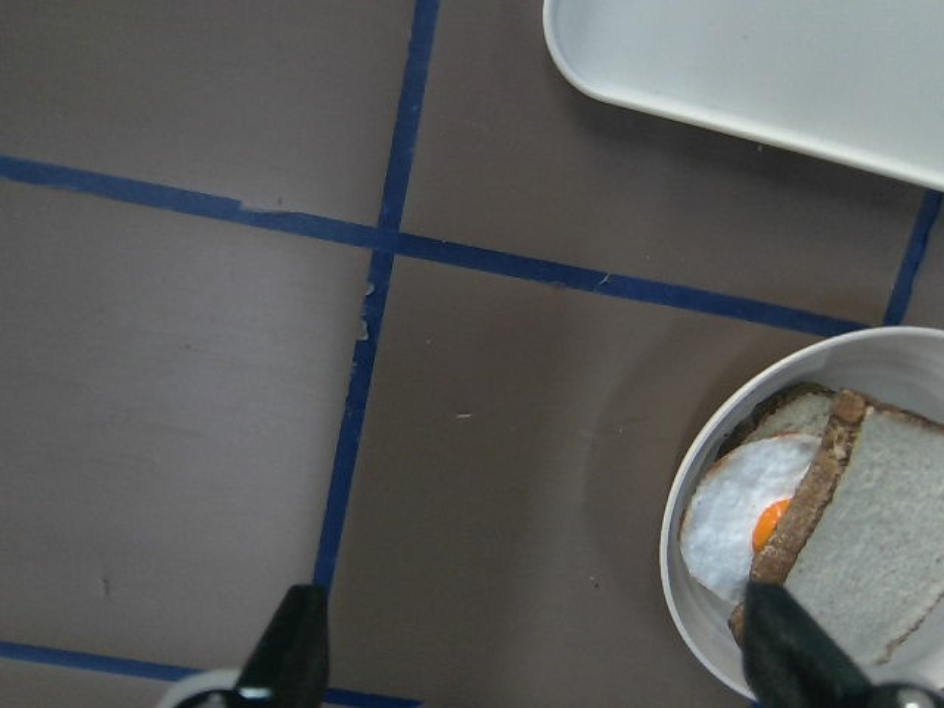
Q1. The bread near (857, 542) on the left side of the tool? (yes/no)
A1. no

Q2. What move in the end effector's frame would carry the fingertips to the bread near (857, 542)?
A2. right: 0.153 meters / down: 0.037 meters / forward: 0.132 meters

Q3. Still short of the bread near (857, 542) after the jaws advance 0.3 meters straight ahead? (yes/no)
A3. no

